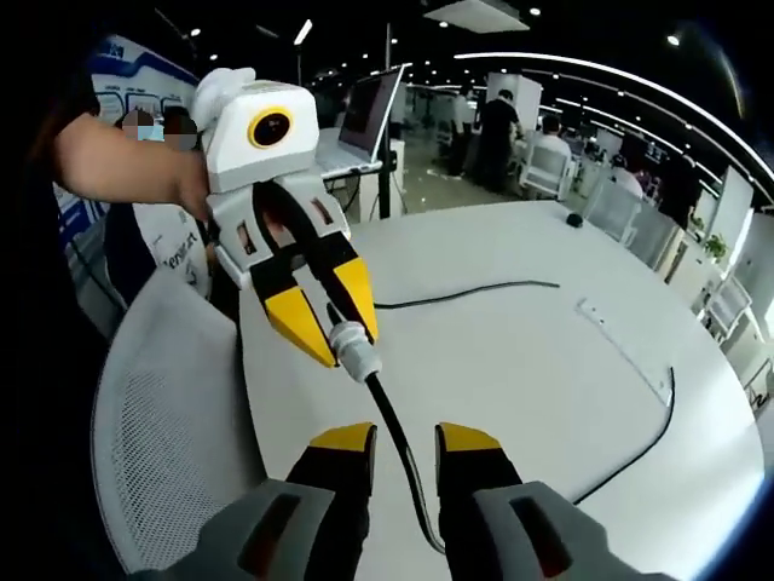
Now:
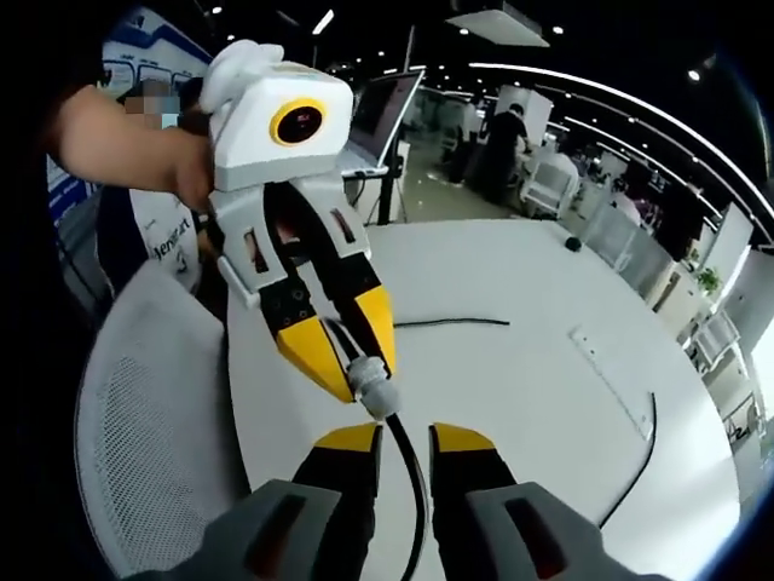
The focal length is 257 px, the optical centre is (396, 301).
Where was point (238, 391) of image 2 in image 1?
[252, 383]
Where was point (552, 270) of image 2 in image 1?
[554, 246]
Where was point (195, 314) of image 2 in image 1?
[207, 314]
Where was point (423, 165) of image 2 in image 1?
[421, 161]
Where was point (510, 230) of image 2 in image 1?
[509, 212]
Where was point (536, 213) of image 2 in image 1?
[537, 198]
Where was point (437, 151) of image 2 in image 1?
[433, 147]
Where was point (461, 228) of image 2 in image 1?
[460, 214]
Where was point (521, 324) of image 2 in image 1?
[525, 299]
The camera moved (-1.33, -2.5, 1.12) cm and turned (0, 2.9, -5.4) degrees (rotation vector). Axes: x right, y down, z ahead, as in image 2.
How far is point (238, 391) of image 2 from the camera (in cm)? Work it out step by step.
In image 1: (252, 383)
Lens distortion: too large to triangulate
Depth by eye ≈ 26.1 cm
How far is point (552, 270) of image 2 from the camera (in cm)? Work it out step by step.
In image 1: (554, 246)
Lens distortion: too large to triangulate
Depth by eye ≈ 59.7 cm
